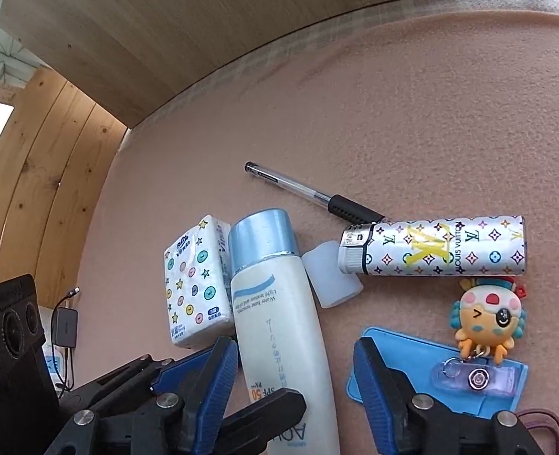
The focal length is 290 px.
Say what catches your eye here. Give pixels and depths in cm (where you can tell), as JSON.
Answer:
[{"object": "sunscreen bottle", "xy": [281, 333], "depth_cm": 12.3}, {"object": "hair tie", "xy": [548, 433]}, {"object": "tissue pack", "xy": [195, 280], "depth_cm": 16.8}]

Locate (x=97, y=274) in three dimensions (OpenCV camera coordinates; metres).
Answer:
(-0.268, 0.060, 0.369)

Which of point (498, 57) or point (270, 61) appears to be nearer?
point (498, 57)

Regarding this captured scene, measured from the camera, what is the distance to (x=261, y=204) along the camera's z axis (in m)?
0.196

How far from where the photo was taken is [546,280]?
8.3 cm

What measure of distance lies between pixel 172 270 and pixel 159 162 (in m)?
0.200

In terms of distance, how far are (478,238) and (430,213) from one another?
39mm

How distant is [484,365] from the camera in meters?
0.083

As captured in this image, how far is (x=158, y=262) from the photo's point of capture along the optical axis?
0.851 ft

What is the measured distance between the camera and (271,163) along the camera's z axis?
204 millimetres

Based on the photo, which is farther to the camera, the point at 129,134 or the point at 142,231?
the point at 129,134

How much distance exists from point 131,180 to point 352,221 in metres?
0.352

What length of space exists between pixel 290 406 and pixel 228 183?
0.170 metres

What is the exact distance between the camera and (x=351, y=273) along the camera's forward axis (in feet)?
0.425

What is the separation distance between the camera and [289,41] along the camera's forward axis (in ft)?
0.859

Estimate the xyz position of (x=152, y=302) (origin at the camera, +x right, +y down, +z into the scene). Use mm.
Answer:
(-117, 65, 246)

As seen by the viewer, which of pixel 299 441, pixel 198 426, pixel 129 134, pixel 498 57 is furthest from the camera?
pixel 129 134

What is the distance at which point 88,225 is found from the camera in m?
0.467
